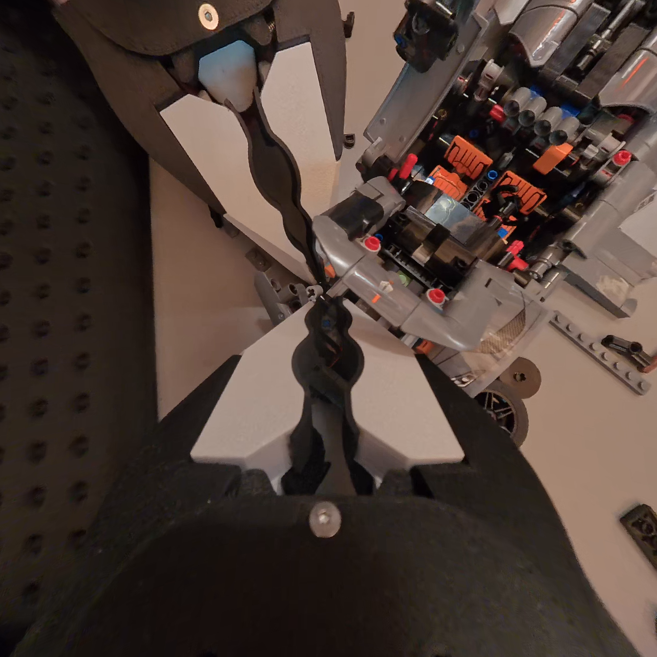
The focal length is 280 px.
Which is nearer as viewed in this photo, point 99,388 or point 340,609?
point 340,609

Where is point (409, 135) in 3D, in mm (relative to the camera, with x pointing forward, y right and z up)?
(132, 39, 92)

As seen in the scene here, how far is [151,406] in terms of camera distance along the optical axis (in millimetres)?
163

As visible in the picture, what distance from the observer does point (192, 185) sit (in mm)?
118

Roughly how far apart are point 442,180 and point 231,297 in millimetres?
138

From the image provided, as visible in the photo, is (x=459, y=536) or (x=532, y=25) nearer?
(x=459, y=536)

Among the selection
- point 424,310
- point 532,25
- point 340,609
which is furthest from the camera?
point 532,25

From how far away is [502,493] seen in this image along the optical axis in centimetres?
5.7

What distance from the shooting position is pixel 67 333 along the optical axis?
15.5 cm

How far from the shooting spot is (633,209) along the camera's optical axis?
0.12 meters

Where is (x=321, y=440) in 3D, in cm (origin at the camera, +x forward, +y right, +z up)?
(16.0, -0.4, -6.5)

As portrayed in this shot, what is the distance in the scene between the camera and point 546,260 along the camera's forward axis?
12.6 centimetres

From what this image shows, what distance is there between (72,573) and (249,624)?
16.2cm

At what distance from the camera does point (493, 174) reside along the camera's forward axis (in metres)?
0.14

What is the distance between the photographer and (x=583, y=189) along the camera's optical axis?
0.13m

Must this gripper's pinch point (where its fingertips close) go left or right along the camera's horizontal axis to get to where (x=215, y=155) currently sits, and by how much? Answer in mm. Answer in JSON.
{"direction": "left", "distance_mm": 47}

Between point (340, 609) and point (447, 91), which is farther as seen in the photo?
point (447, 91)

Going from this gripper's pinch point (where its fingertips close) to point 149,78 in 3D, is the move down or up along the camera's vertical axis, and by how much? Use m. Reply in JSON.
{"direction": "up", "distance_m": 0.074}

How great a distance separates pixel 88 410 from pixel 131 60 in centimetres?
15.8

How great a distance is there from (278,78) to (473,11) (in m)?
0.08

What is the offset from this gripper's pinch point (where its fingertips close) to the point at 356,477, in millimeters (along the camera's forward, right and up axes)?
(4, 15, -99)

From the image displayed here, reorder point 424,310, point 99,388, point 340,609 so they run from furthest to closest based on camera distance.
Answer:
1. point 99,388
2. point 424,310
3. point 340,609

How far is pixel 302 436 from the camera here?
0.07 meters

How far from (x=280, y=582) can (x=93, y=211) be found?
21.3 centimetres

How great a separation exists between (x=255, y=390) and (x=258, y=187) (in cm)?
9.4

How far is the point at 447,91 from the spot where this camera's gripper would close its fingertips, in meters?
0.11

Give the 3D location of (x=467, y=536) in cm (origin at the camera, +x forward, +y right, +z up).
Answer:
(4.7, 2.4, -3.6)
